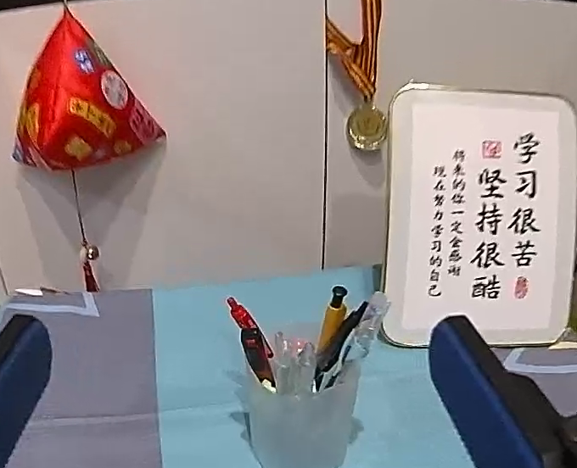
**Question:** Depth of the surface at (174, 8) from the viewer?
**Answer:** 0.613 metres

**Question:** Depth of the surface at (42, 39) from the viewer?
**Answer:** 0.595 metres

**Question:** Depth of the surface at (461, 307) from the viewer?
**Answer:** 0.466 metres

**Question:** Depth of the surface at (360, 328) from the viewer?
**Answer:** 0.311 metres

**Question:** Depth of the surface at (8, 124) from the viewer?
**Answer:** 0.637 metres

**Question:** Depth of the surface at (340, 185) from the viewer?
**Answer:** 0.774 metres

